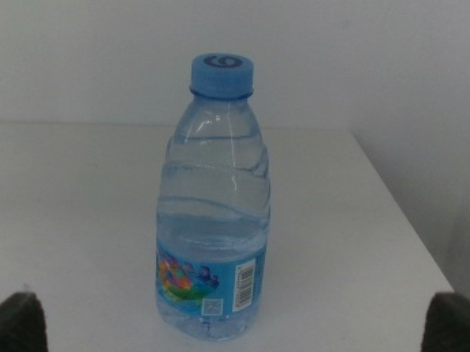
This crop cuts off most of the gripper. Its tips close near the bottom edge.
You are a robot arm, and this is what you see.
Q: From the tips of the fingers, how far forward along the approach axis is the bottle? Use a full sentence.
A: Along the tool axis, the bottle sits beyond the tool tip by 0.202 meters.
